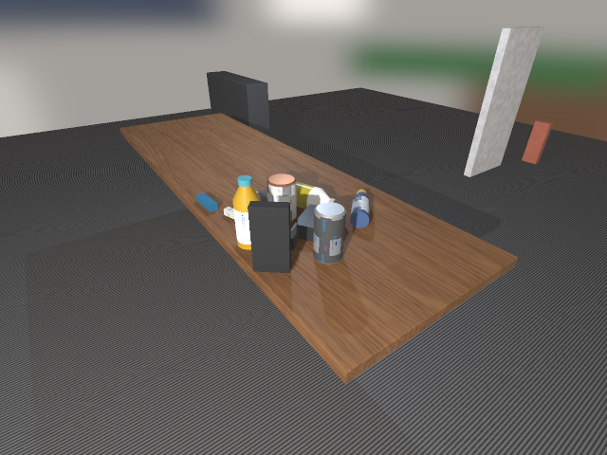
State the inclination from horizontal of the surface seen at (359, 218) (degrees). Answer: 90°
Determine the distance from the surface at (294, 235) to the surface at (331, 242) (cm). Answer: 10 cm
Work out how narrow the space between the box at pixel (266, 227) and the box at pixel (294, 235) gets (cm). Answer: 6 cm
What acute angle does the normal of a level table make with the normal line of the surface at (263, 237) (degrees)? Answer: 90°
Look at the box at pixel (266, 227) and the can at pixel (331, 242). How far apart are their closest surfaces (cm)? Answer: 6 cm
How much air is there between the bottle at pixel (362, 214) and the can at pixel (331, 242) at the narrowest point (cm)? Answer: 11 cm
